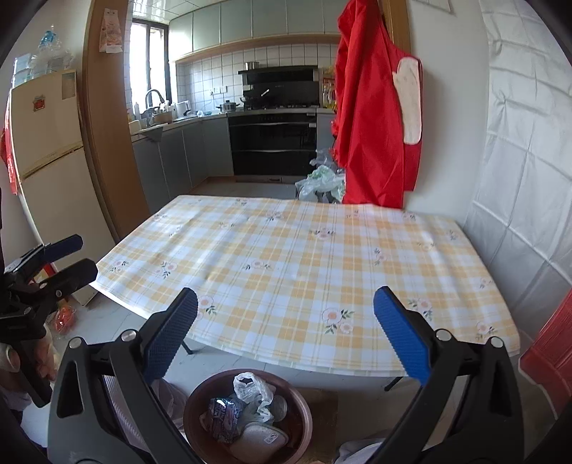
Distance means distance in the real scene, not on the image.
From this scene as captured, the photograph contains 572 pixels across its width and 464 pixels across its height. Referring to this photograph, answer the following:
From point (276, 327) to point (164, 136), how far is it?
70.55 inches

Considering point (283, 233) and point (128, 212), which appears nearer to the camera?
point (283, 233)

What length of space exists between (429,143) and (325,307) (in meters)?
0.62

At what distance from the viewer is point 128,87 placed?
4.723 feet

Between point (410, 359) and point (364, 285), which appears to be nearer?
point (410, 359)

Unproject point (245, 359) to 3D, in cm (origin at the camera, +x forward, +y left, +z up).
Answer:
(76.6, 16.7, -52.6)

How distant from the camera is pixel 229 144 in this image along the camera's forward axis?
213.4cm

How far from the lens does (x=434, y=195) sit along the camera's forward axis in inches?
26.65

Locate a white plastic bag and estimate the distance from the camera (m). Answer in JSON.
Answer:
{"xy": [250, 387], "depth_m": 0.363}

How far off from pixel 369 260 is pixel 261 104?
2137 mm

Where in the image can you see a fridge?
[47, 150]

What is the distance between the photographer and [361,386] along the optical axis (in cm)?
63.5

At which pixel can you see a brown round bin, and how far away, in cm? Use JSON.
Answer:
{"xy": [193, 403], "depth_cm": 31.7}

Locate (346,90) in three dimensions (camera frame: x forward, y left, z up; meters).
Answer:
(0.580, -0.189, 0.440)

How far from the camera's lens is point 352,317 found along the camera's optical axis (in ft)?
1.28

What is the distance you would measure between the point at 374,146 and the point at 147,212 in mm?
1490

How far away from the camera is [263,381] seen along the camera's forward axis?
0.35 m

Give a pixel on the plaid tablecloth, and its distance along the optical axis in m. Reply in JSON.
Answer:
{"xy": [304, 257], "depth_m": 0.552}

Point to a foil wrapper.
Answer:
(223, 414)

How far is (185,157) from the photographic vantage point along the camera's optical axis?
187.7 cm

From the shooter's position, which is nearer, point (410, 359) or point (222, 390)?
point (410, 359)

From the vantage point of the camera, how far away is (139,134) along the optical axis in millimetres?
1237
